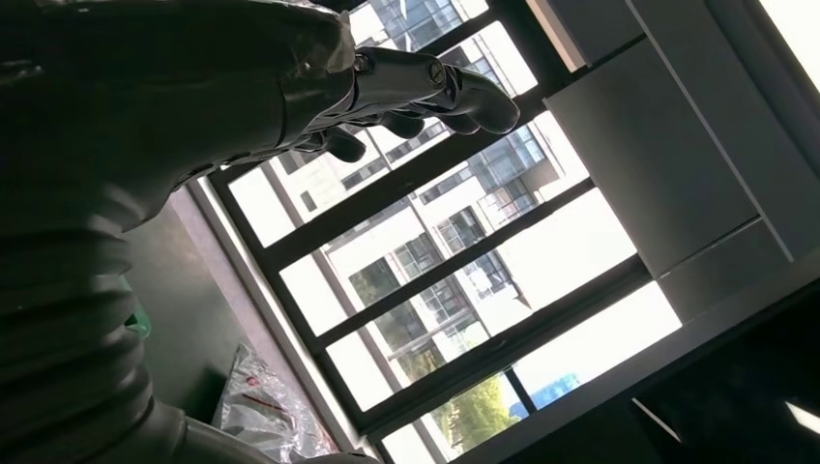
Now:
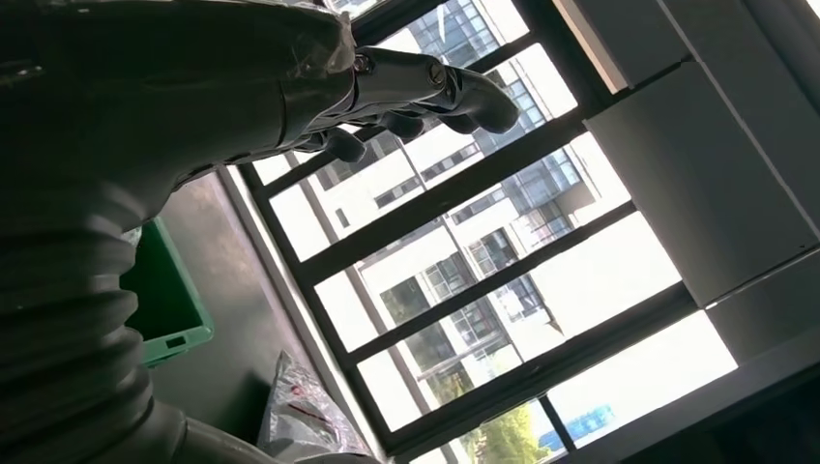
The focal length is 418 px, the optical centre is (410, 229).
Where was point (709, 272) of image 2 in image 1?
[661, 244]
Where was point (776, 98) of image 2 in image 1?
[721, 76]
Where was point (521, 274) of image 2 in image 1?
[488, 251]
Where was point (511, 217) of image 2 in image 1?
[478, 195]
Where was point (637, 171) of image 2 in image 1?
[594, 150]
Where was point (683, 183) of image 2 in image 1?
[637, 159]
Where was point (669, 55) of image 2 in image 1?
[624, 33]
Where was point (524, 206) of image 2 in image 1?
[491, 184]
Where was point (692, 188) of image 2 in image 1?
[646, 164]
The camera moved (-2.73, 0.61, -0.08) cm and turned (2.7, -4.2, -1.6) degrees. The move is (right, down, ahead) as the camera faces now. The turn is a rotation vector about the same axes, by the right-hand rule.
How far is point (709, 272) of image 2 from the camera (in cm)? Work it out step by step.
In image 1: (661, 244)
Lens distortion: small
Corrected for the turn = (661, 244) rotated by (-2.7, 4.2, 1.6) degrees = (705, 273)
Parallax in x = 705 − 709 = -4 px, too small to triangulate
Depth by eye ≈ 228.5 cm
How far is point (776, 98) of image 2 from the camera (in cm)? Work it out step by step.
In image 1: (721, 76)
Lens distortion: small
Corrected for the turn = (721, 76) rotated by (-2.7, 4.2, 1.6) degrees = (770, 99)
Parallax in x = 770 − 776 = -6 px, too small to triangulate
Depth by eye ≈ 202.3 cm
